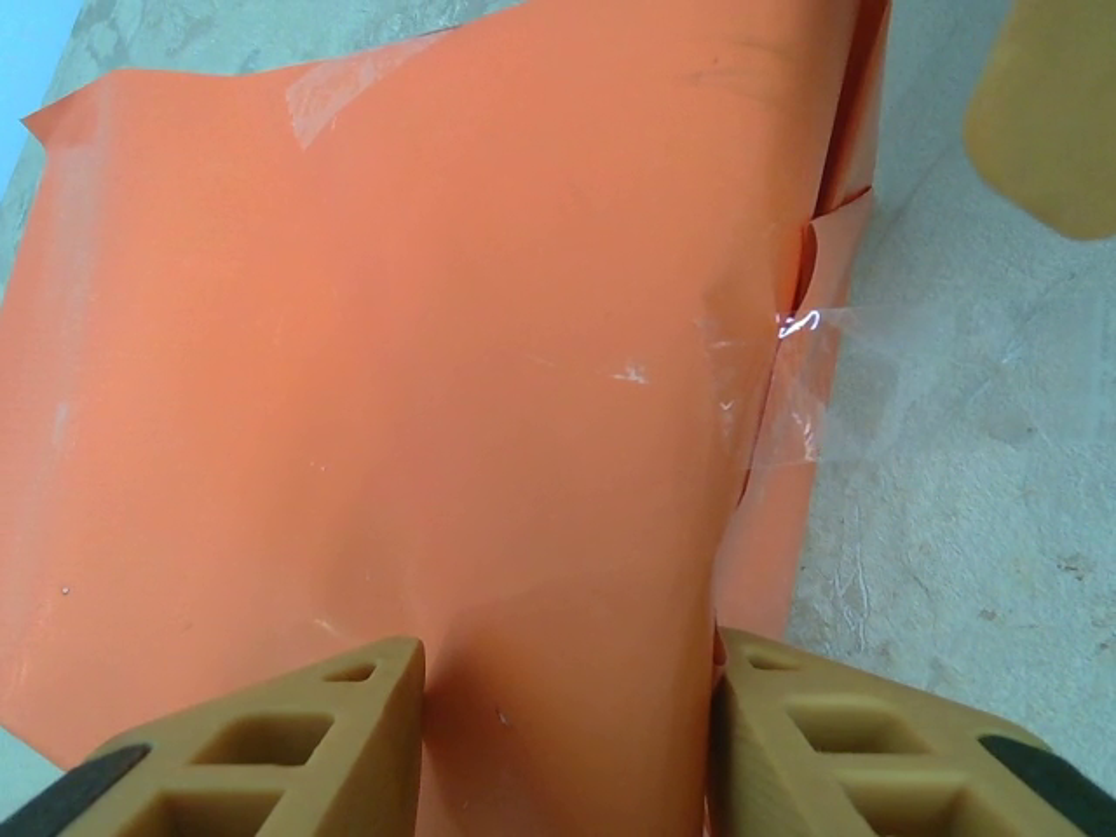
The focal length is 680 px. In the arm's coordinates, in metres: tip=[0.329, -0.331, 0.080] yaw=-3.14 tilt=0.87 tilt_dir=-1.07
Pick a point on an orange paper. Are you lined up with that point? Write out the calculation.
Orange paper: at (389, 340)
Going straight down, the gripper lands at: (556, 662)
Error right in the picture: about -0.023 m
Error up in the picture: about 0.047 m
Picture right, in the arm's axes = (cos(yaw), sin(yaw)) = (cos(-3.14), sin(-3.14)) = (-1.000, -0.002)
Picture up, in the arm's axes = (-sin(yaw), cos(yaw)) = (0.002, -1.000)
Move = error right * picture right + error up * picture up = -0.023 * (-1.000, -0.002) + 0.047 * (0.002, -1.000) = (0.023, -0.047) m
New position = tip + move = (0.329, -0.331) + (0.023, -0.047) = (0.352, -0.378) m
Distance to move = sqrt(0.023^2 + (-0.047)^2) = 0.052 m
Lined up (within 0.02 m)? 0.052 >= 0.02, so no
